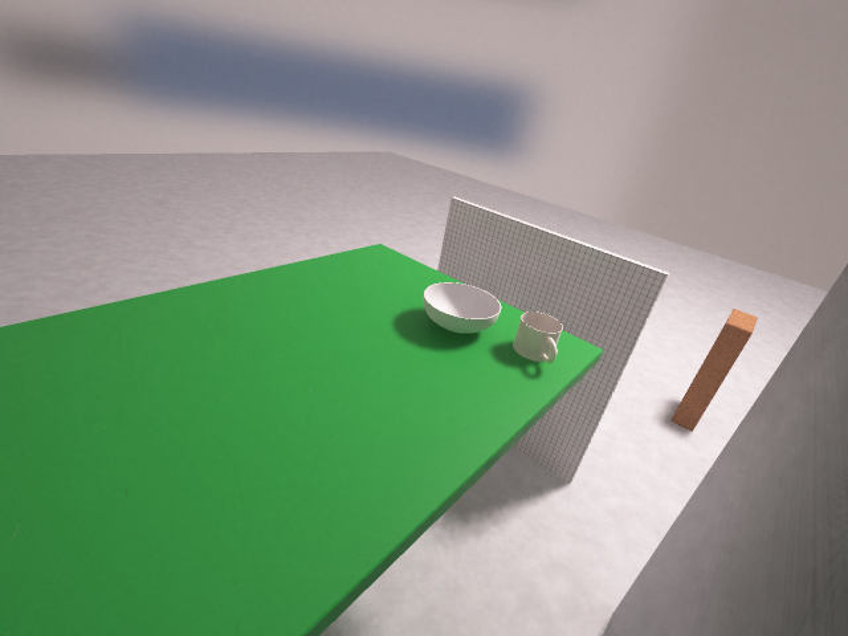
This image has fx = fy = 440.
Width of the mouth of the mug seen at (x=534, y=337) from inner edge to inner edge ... 0.078 m
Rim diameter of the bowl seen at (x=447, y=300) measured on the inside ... 0.152 m
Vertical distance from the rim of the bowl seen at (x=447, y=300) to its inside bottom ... 0.056 m
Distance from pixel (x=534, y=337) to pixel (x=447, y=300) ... 0.218 m
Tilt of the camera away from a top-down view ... 61 degrees
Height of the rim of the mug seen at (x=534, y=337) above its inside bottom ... 0.061 m
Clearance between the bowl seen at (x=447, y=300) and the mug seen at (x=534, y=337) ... 0.041 m
